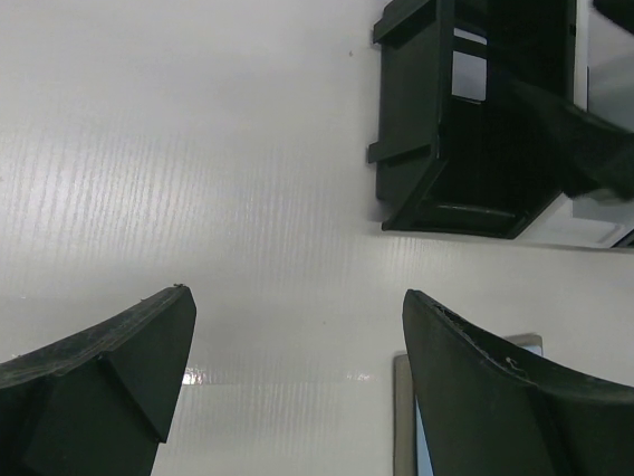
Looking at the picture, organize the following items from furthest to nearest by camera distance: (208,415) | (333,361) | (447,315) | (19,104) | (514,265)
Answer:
(514,265), (333,361), (208,415), (19,104), (447,315)

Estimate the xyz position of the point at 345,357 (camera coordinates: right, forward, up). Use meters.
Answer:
(0.020, 0.306, -0.084)

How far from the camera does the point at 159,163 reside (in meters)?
0.26

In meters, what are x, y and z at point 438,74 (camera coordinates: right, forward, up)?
(0.068, 0.247, 0.092)

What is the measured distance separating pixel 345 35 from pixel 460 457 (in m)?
0.29

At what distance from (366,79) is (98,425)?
0.29 meters

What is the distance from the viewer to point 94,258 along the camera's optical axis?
241mm

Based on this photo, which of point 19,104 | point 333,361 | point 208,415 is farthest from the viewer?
point 333,361

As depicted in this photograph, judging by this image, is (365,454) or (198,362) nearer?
(198,362)

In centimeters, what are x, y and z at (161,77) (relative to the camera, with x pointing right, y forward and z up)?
(-9.2, 25.8, 9.5)

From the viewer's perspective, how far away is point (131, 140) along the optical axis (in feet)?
0.82

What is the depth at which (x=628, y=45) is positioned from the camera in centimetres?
35.8

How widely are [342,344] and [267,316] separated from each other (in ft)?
0.20

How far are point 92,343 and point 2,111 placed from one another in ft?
0.65

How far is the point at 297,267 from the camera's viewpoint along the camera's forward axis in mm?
292

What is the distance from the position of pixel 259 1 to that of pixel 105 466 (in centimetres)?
28.2

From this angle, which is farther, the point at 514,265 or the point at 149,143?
the point at 514,265

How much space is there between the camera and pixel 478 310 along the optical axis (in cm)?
35.9

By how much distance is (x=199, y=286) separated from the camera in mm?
265

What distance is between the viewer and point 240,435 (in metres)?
0.27

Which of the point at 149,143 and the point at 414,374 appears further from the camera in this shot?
the point at 149,143

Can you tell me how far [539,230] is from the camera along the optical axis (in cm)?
33.4

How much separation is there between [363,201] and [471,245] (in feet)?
0.35
